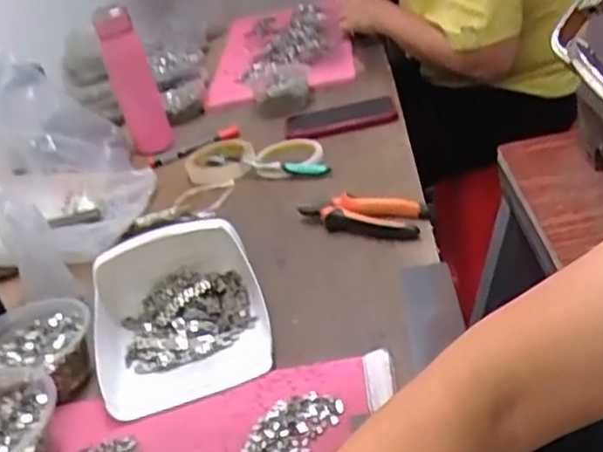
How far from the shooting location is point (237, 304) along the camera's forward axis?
0.660m

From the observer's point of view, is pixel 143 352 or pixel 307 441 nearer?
pixel 307 441

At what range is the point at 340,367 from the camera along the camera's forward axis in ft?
1.861

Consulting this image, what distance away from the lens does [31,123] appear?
96.3 centimetres

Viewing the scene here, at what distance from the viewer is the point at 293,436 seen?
514mm

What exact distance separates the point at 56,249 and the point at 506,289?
59.2cm

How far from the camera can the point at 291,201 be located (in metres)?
0.850

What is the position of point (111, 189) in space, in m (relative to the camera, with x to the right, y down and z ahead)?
(-0.257, -0.049, 0.943)

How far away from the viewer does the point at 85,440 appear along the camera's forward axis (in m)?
0.554

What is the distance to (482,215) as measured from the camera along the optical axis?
4.660 ft

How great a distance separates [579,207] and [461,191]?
2.034 ft

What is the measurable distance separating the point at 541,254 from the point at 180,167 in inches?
20.89

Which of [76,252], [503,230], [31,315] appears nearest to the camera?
[31,315]

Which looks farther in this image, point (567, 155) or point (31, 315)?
point (567, 155)

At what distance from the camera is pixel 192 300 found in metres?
0.668

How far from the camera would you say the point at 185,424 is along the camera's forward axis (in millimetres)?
554

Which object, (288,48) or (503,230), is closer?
(503,230)

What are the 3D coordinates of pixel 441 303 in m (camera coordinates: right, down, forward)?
(0.126, 0.070, 0.624)

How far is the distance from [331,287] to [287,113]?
1.611 ft

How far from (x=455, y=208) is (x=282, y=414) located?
0.937 metres

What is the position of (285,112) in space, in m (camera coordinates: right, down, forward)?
(-0.025, -0.183, 1.112)

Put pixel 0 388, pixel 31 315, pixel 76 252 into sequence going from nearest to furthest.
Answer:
pixel 0 388 < pixel 31 315 < pixel 76 252

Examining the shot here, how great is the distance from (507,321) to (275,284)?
0.348 meters
